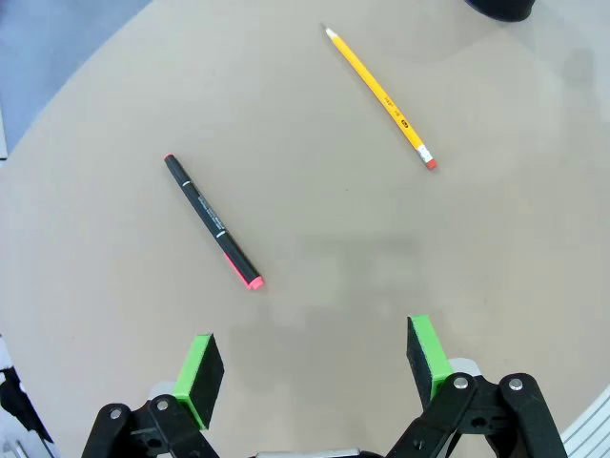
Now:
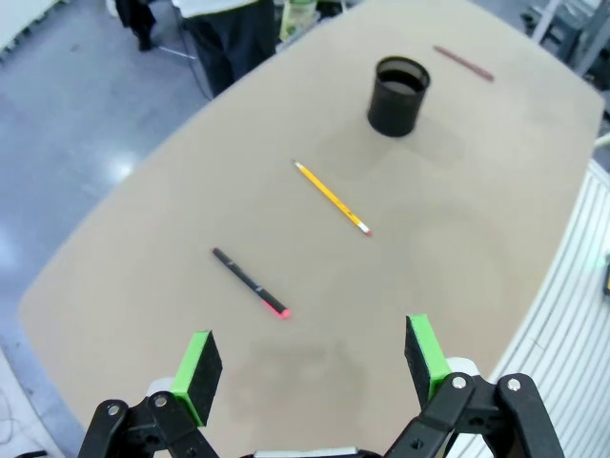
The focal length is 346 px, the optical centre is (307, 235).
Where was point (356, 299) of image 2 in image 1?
[386, 282]
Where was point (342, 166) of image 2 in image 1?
[404, 44]
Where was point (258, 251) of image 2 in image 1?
[235, 168]
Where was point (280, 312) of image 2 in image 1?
[249, 281]
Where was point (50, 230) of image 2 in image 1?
hidden
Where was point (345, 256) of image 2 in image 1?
[382, 200]
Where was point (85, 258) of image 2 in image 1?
[31, 160]
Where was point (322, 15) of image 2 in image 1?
out of view
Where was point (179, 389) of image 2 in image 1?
on the gripper
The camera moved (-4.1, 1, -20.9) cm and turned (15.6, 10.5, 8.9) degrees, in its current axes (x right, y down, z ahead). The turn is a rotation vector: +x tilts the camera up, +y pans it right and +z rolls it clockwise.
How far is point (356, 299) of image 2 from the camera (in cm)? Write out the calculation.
Same point in image 1: (386, 282)
Lens distortion: small
Corrected for the turn = (386, 282) rotated by (-15.6, -10.5, -8.9) degrees = (339, 372)
Parallax in y = 372 - 299 = 73 px
Pixels from centre = 372 - 235 = 137 px
Depth = (focal length * move down - pixels from centre * move ahead) / parallax = (346 * 1 - 137 * (-20.9)) / 73 = (346 - (-2863.3)) / 73 = 3209.3 / 73 = 44.0 cm
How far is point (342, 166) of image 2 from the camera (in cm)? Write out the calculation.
Same point in image 1: (404, 44)
Lens distortion: too large to triangulate
Depth ≈ 50.8 cm
